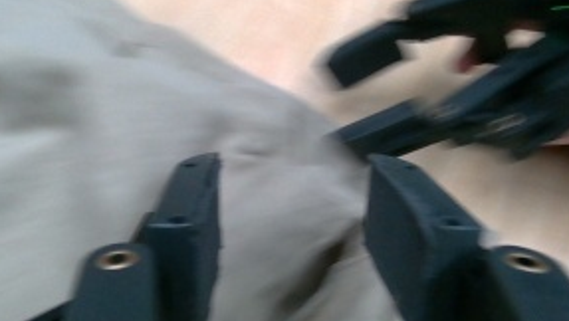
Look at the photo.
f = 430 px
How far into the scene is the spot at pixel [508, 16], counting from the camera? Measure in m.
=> 0.185m
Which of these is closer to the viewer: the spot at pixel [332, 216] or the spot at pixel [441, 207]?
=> the spot at pixel [441, 207]
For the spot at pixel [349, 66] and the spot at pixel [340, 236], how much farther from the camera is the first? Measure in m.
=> 0.031m
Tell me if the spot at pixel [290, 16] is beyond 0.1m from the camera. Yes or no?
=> yes
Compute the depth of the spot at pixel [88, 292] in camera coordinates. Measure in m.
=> 0.062m
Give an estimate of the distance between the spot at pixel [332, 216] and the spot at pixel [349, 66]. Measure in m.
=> 0.077m
